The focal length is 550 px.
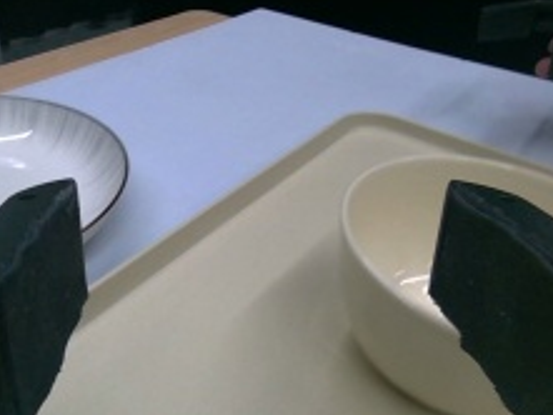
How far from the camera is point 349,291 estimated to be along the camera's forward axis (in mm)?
216

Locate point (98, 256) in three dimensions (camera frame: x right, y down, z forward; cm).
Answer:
(-9.2, 2.5, 27.1)

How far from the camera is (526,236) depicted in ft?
0.296

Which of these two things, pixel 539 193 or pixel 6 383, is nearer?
pixel 6 383

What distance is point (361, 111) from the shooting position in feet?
1.382

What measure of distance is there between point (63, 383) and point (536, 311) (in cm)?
17.8

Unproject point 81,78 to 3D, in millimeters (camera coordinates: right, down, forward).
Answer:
(-168, -110, 457)

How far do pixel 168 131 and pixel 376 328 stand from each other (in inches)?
9.57

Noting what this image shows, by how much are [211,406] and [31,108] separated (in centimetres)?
23.3

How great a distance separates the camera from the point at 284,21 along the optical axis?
651mm

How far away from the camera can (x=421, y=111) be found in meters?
0.477

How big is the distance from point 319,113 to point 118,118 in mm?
159

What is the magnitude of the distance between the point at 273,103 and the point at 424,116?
0.125 metres

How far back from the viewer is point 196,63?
0.514m

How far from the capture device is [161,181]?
0.337 metres

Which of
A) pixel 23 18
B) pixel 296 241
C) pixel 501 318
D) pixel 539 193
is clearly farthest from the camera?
pixel 23 18

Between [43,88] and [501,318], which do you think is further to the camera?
[43,88]

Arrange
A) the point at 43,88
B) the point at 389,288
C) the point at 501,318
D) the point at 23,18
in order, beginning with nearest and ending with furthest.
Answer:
the point at 501,318 → the point at 389,288 → the point at 43,88 → the point at 23,18

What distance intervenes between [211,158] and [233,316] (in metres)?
0.150

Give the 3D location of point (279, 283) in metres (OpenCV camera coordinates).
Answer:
(0.000, 0.038, 0.269)

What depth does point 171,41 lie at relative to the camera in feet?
1.837

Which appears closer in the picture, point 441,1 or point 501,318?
point 501,318

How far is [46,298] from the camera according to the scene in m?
0.085
